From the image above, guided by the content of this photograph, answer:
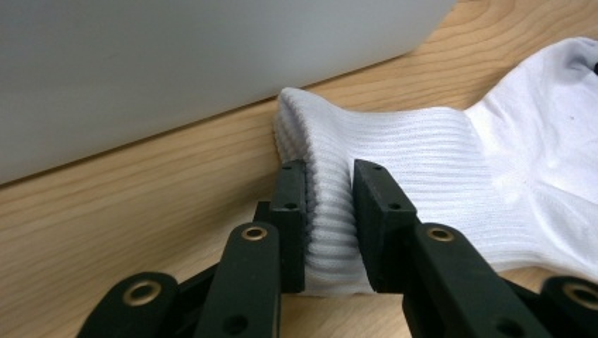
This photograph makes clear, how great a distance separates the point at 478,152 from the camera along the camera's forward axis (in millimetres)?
188

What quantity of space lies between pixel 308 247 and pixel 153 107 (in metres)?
0.095

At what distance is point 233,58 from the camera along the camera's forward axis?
0.138m

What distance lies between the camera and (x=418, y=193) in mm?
166

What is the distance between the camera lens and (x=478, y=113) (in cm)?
21.1

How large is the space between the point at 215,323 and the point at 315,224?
0.167 ft

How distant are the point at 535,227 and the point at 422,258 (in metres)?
0.166

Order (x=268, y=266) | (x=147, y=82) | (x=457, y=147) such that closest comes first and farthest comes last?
(x=268, y=266)
(x=147, y=82)
(x=457, y=147)

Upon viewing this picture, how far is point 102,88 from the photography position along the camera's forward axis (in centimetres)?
11.2

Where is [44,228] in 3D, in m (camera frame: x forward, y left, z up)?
(0.126, 0.106, -0.025)

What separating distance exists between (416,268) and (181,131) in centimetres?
13.5

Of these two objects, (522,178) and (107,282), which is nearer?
(107,282)

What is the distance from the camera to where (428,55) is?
0.834 feet

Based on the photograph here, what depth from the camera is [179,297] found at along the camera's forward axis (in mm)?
62

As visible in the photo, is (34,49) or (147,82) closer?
(34,49)

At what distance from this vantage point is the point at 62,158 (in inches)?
5.15

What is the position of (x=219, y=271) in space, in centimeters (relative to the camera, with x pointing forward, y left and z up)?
(6.0, 1.6, -2.0)

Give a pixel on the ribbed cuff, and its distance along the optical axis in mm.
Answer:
[330,233], 96 mm
